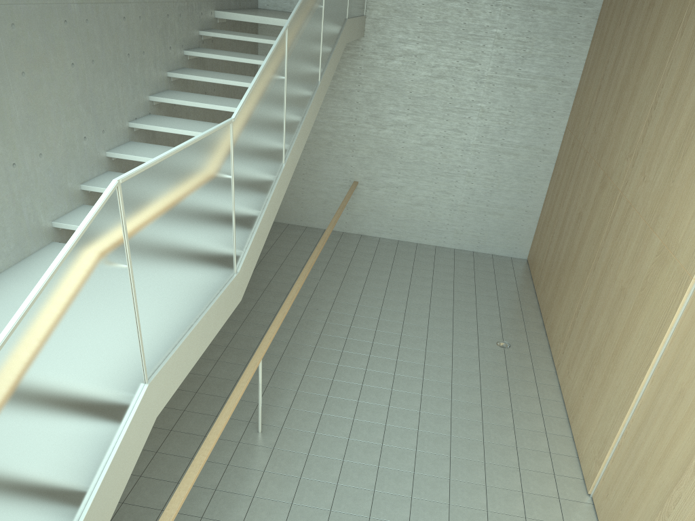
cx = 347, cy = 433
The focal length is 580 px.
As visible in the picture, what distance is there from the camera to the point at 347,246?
947 centimetres

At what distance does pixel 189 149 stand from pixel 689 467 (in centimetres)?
344

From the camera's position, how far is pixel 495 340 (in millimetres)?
7337

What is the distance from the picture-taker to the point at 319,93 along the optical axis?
19.5ft

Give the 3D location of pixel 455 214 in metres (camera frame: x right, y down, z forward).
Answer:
(1.78, -3.62, 9.54)

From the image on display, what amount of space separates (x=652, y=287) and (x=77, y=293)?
4.18m

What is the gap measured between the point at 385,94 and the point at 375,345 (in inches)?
173

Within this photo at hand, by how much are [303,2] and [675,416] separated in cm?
444

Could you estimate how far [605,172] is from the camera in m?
6.28

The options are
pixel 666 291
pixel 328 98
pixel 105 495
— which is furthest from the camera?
pixel 328 98

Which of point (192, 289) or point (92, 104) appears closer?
point (192, 289)

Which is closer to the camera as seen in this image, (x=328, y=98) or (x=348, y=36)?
(x=348, y=36)

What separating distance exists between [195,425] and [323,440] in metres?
1.21

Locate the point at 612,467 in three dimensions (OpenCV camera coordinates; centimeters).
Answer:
(220, 29, 479)

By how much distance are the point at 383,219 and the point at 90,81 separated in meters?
5.83

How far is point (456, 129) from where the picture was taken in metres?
8.80

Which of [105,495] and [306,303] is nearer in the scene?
[105,495]

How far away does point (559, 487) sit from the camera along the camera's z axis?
17.1ft

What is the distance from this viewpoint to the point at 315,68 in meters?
5.65

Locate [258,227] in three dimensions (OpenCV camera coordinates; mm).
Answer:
(-702, -1629, 4570)

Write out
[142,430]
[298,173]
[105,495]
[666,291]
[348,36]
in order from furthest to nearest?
[298,173]
[348,36]
[666,291]
[142,430]
[105,495]

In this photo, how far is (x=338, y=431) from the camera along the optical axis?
555 centimetres

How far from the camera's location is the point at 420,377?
647 cm
